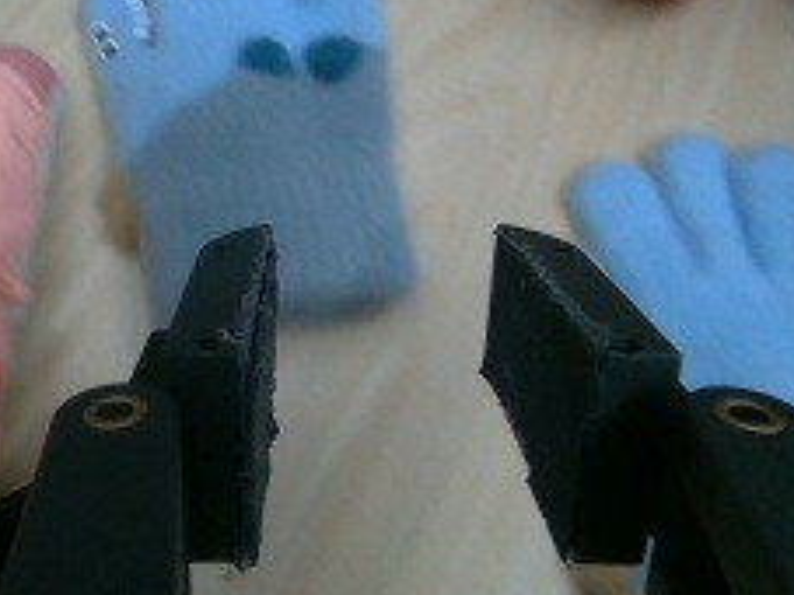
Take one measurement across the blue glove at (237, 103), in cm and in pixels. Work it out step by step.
Actual size ≈ 6.8 cm
Edges: (103, 114), (389, 91)
Apparent size = √((389 - 103)² + (114 - 91)²) = 287 px
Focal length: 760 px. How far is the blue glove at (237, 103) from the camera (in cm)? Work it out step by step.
Depth = focal length · actual size / apparent size = 760 · 6.8 / 287 = 18.0 cm
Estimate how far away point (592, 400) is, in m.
0.07
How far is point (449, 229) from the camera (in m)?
0.17
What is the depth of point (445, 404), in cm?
15.7
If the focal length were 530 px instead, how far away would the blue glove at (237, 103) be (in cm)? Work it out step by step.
Depth = focal length · actual size / apparent size = 530 · 6.8 / 287 = 12.6 cm
